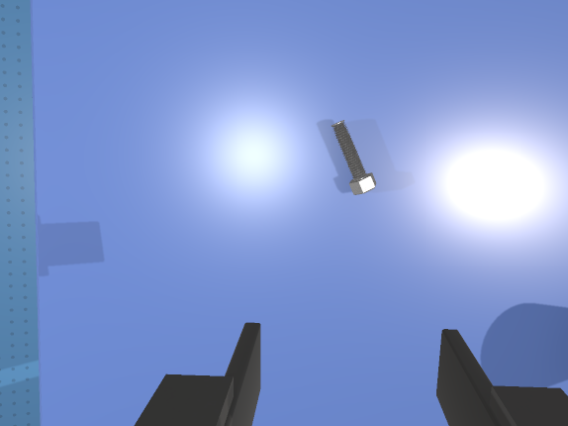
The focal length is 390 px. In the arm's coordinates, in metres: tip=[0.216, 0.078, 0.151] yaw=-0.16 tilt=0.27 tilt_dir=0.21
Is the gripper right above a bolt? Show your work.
Bolt: at (353, 161)
Going straight down, the gripper lands at: (282, 248)
Error right in the picture: about 0.045 m
Error up in the picture: about 0.059 m
Picture right, in the arm's axes = (cos(yaw), sin(yaw)) = (cos(-0.16), sin(-0.16)) = (0.987, -0.159)
Picture up, in the arm's axes = (-sin(yaw), cos(yaw)) = (0.159, 0.987)
Move = error right * picture right + error up * picture up = 0.045 * (0.987, -0.159) + 0.059 * (0.159, 0.987) = (0.054, 0.051) m
Target = tip + move = (0.216, 0.078) + (0.054, 0.051) = (0.270, 0.129) m
Distance to move = sqrt(0.054^2 + 0.051^2) = 0.074 m
Lined up (within 0.02 m)? 0.074 >= 0.02, so no
